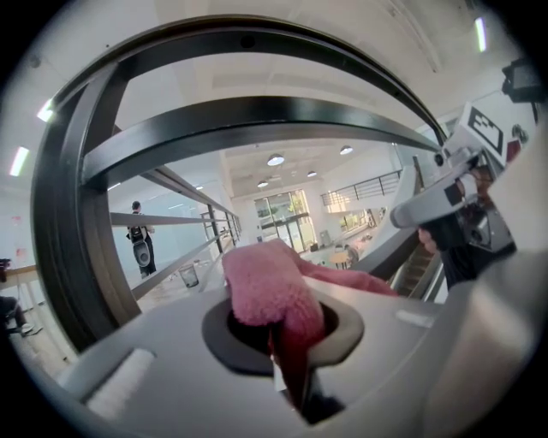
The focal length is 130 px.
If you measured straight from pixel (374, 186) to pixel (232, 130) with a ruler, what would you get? 6455 millimeters
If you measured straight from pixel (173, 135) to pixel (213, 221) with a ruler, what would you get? 1247 millimeters
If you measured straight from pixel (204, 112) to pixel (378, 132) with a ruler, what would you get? 196 millimeters
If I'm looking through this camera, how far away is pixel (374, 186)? 4730 millimeters
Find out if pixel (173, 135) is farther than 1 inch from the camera Yes
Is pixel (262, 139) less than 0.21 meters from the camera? Yes
